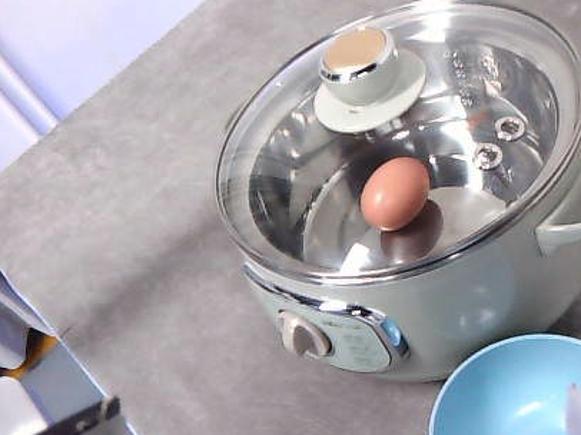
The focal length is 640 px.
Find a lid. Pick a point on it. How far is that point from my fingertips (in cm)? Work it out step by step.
Where the fingertips would meet: at (352, 414), depth: about 13.4 cm
Lid: at (467, 88), depth: about 45.1 cm
Forward = object depth - fingertip depth = 45.1 - 13.4 = 31.7 cm
Right of the fingertips: about 7.9 cm
Down from the fingertips: about -16.7 cm
Straight-line distance = sqrt(forward^2 + right^2 + down^2) = sqrt(31.7^2 + 7.9^2 + (-16.7)^2) = 36.7 cm
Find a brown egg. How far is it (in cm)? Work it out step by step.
Pixel: (394, 195)
Opposite edges: (394, 159), (394, 229)
Apparent span = 229 - 159 = 70 px
Real span: about 4.9 cm
Depth = focal length * real span / apparent span = 640 * 4.9 / 70 = 44.8 cm
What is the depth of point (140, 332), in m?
0.57
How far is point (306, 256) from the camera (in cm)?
47.4
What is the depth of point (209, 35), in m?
0.84
